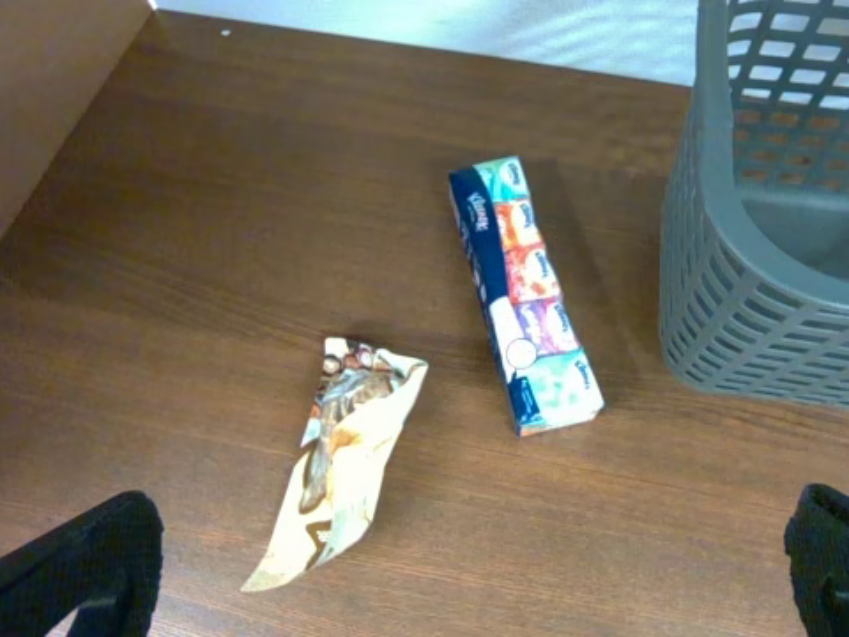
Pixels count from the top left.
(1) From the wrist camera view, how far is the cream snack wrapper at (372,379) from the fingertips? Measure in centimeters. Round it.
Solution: ~40 cm
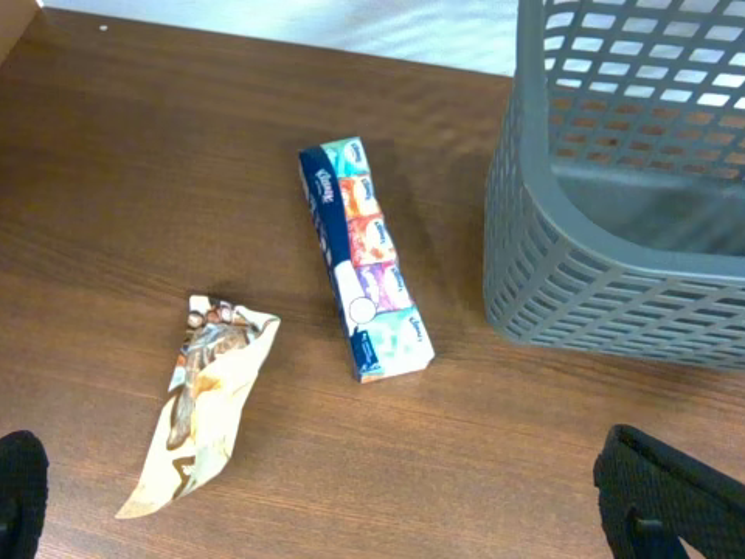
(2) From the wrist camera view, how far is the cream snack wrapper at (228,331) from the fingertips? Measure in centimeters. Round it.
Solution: ~40 cm
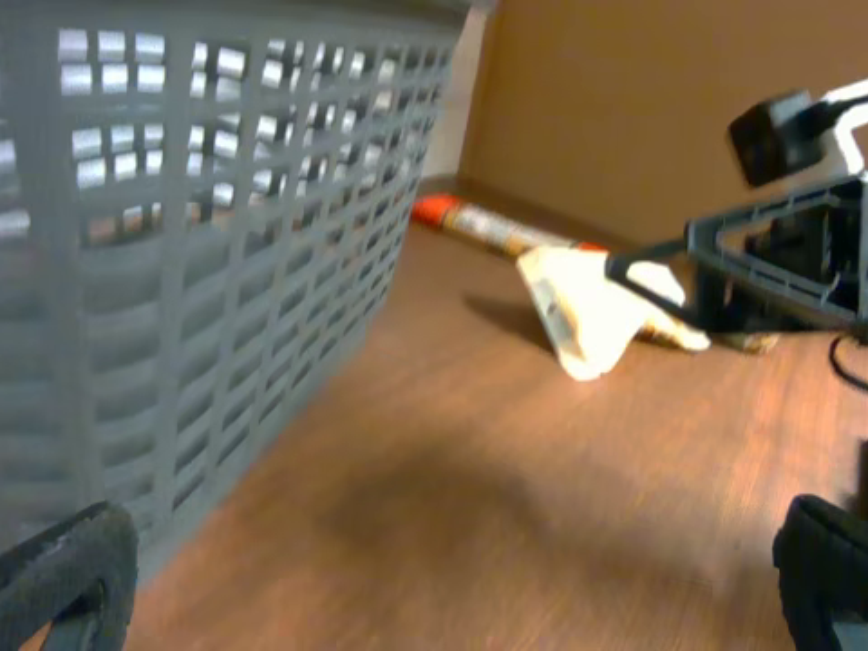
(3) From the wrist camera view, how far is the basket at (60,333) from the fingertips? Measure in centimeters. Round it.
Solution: ~15 cm
